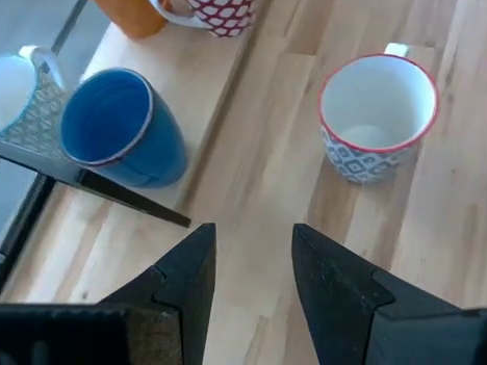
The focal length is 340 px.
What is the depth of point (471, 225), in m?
0.30
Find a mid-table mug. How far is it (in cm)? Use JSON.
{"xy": [379, 94], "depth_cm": 29.4}
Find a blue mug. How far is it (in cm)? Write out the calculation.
Position in the image: (120, 134)
Endpoints: (69, 100), (186, 156)
Size in pixels = sqrt((186 - 69)**2 + (156 - 100)**2) = 130 px
True size ~ 11.3 cm
Distance from the camera = focal length * true size / size in pixels = 340 * 11.3 / 130 = 29.6 cm
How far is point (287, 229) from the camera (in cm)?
34.2
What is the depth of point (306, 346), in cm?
30.2
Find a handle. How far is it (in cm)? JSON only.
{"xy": [185, 21], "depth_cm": 36.1}
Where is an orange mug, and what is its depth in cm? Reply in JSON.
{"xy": [132, 22], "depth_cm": 39.5}
